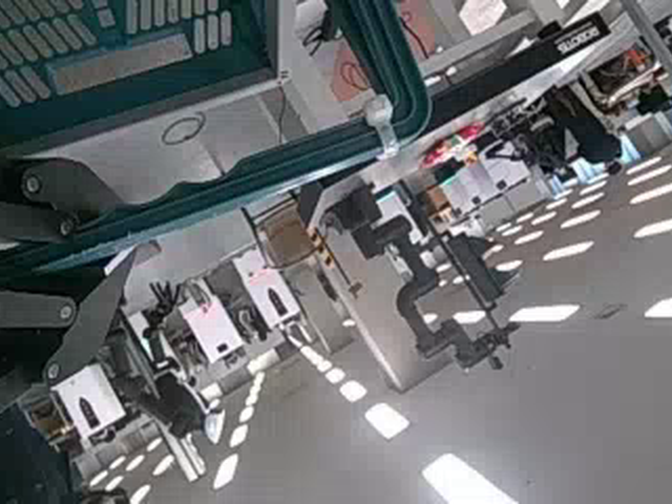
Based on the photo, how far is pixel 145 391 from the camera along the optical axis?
2.240 metres

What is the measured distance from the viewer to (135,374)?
2294 mm

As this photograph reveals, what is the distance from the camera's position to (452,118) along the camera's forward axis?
4.896ft

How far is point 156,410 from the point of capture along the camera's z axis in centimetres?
219.3

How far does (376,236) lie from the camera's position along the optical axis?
172.3 cm

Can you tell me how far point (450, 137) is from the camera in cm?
172.0

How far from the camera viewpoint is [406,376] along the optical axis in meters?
5.340

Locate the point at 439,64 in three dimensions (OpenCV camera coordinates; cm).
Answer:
(35.0, -63.5, 154.4)

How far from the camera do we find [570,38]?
5.136 ft

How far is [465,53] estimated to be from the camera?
1567 mm
